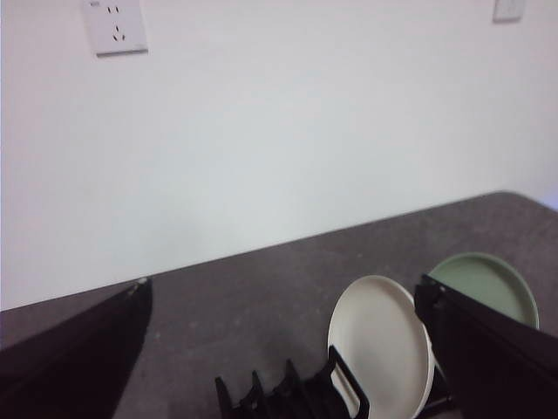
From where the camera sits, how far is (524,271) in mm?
819

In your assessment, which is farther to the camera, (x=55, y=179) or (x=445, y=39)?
(x=445, y=39)

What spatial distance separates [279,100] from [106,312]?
75.1 centimetres

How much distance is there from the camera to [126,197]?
2.610 ft

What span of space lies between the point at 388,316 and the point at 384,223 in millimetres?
508

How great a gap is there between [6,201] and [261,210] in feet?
1.617

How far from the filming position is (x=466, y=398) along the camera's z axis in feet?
0.342

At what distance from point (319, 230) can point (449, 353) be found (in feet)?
2.908

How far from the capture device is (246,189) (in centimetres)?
87.8

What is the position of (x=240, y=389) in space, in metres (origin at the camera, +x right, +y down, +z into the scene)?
(-0.070, 0.276, 0.612)

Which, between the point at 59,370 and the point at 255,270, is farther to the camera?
the point at 255,270

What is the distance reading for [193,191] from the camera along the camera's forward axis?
83.6 cm

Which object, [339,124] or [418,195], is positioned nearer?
[339,124]

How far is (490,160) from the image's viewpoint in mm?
1067

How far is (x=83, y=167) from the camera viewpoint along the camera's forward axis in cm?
74.3

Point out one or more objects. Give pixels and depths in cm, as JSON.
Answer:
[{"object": "pale green plate", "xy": [488, 285], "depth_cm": 58.8}]

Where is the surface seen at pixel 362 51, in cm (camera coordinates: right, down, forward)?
(15.8, -32.6, 82.0)

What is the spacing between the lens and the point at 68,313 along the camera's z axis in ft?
2.588
